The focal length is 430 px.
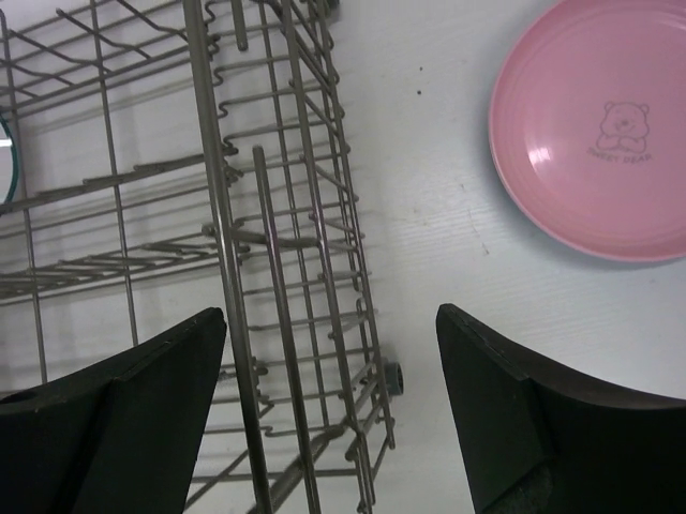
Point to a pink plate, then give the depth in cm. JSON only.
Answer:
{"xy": [601, 129], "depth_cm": 30.9}

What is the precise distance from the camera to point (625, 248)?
0.299 meters

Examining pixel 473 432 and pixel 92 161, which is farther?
pixel 92 161

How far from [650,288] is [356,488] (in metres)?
0.286

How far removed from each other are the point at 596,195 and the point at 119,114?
44.1 cm

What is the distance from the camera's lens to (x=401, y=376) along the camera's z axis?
1.130 feet

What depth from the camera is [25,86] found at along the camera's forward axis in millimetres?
436

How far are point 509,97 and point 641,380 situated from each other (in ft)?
0.768

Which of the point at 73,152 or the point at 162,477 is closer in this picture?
the point at 162,477

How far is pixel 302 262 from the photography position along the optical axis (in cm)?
37.3

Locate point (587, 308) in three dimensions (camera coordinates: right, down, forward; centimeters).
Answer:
(18.7, 3.8, 32.4)

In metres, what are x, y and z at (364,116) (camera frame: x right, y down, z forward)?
(0.017, -0.125, 0.366)

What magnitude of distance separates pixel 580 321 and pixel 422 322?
0.396 feet

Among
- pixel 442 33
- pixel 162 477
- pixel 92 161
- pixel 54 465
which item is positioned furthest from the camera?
pixel 92 161

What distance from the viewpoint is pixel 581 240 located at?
30.6 centimetres

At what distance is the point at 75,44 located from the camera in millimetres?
434

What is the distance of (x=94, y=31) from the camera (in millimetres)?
420

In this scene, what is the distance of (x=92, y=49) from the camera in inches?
16.92
